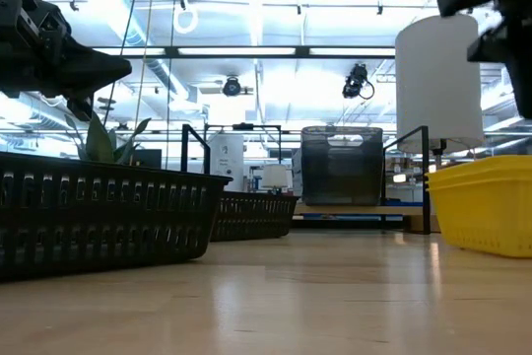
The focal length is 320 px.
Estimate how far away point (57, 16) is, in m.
0.40
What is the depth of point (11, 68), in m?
0.36
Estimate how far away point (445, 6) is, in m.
0.26
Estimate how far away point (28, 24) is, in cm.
31.9
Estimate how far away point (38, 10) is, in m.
0.34
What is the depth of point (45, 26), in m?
0.39
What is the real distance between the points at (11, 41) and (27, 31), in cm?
3.1
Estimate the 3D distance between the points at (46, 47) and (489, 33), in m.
0.45
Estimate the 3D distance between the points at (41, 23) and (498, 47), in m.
0.48
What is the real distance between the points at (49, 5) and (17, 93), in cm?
11.2
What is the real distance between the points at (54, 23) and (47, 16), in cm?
1.4
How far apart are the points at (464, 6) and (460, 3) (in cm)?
0.9
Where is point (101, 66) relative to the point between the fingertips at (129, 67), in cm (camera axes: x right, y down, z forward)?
-2.4, 0.6, -2.1
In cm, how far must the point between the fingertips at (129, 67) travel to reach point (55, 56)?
7.8
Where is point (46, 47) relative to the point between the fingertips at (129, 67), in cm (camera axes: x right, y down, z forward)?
-6.8, -0.4, -5.1
